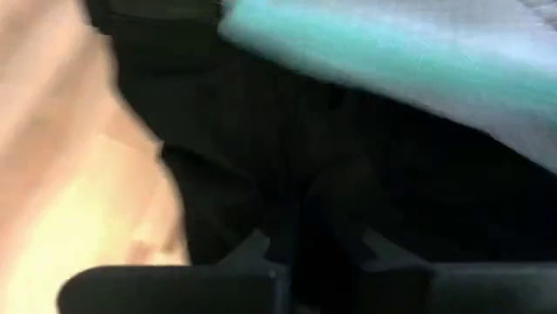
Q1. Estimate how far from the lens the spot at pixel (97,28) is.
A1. Roughly 15.7cm from the viewpoint.

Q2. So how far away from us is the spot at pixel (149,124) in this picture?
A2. Depth: 14.2cm.

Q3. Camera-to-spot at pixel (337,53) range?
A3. I'd say 8.6cm.

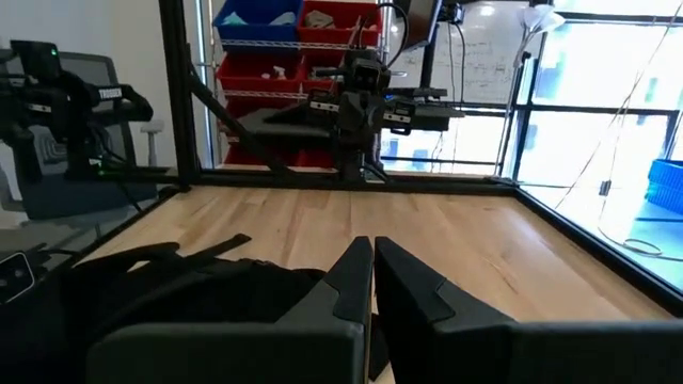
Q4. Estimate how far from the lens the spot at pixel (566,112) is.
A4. Roughly 341.4cm from the viewpoint.

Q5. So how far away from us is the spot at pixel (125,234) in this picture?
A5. Depth: 53.3cm.

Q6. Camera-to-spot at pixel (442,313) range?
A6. I'd say 6.0cm.

